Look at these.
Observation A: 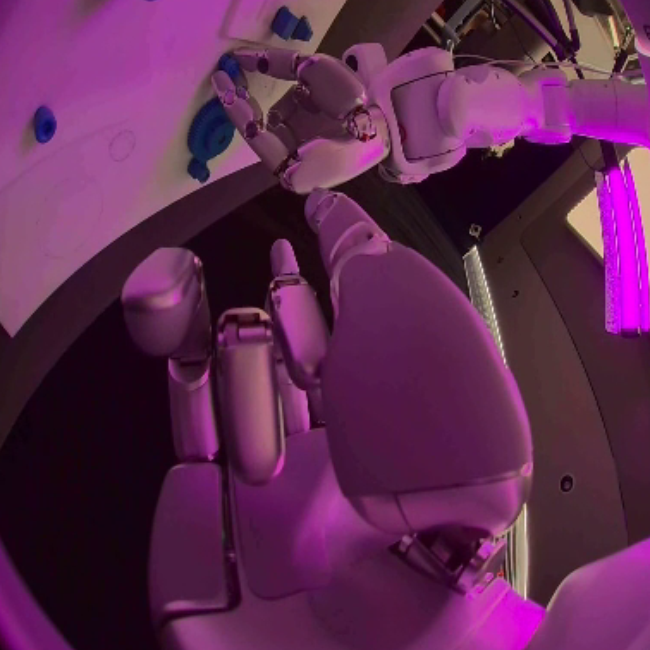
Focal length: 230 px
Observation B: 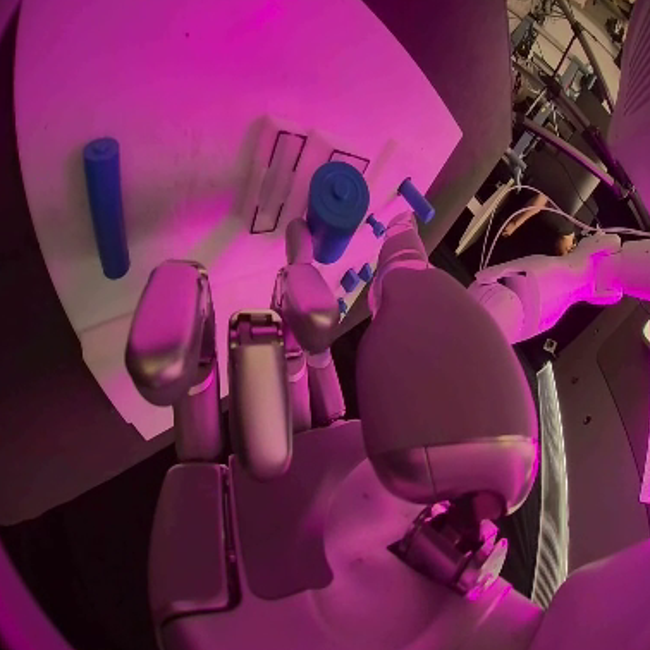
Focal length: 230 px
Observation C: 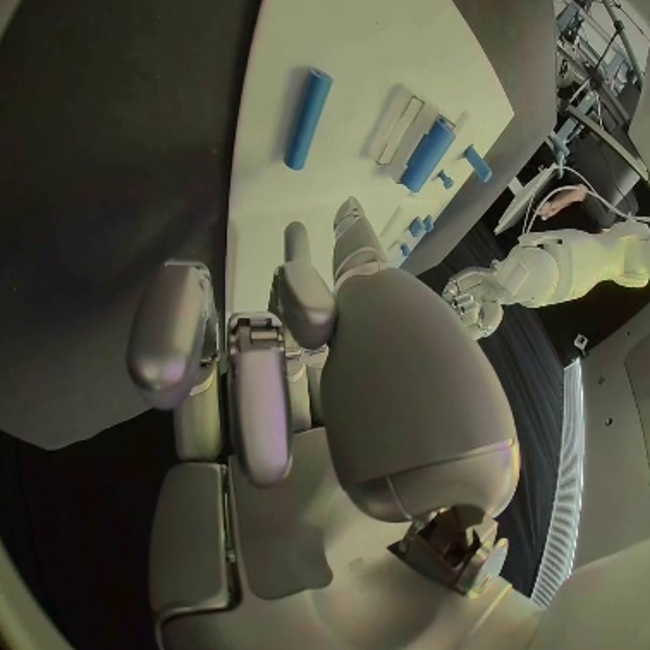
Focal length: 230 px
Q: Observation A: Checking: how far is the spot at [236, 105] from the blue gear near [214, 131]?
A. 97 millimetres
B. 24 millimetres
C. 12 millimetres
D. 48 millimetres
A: D. 48 millimetres
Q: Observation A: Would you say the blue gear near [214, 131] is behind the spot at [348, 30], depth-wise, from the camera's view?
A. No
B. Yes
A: A. No
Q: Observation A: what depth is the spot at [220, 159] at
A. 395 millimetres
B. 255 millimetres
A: B. 255 millimetres
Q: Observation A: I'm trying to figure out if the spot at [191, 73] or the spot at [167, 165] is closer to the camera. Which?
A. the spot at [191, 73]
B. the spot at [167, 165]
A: A. the spot at [191, 73]
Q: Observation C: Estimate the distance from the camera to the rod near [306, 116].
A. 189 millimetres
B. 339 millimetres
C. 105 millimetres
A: C. 105 millimetres
